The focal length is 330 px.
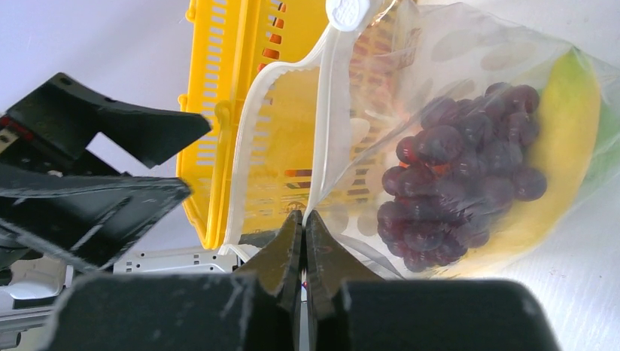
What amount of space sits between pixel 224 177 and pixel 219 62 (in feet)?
1.10

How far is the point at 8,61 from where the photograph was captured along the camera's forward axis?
610mm

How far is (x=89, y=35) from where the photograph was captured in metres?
0.63

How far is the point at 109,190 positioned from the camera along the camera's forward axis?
192 mm

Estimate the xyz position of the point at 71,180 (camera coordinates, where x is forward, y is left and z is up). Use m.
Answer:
(0.186, 0.139, -0.003)

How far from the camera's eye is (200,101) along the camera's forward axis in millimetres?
581

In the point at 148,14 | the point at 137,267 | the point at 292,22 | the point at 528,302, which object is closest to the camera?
the point at 528,302

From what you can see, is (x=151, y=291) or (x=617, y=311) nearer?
(x=151, y=291)

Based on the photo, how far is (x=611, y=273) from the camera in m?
0.24

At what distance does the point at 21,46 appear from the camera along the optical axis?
608 millimetres

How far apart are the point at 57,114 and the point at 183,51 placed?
0.52 metres

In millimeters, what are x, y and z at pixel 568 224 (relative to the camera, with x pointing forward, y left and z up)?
(255, -201, -38)

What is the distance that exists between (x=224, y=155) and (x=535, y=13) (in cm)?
31.8

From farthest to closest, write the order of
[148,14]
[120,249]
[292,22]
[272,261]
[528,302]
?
[148,14] → [292,22] → [120,249] → [272,261] → [528,302]

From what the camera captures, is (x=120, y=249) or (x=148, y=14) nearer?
(x=120, y=249)

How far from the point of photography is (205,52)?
22.30 inches

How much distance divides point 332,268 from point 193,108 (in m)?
0.56

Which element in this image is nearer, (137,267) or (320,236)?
(320,236)

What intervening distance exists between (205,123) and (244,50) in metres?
0.08

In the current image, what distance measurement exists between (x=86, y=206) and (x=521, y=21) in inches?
15.28

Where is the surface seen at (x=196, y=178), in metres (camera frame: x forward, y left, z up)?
(0.577, 0.205, -0.005)

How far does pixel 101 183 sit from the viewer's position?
190 mm

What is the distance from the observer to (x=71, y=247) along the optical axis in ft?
0.65
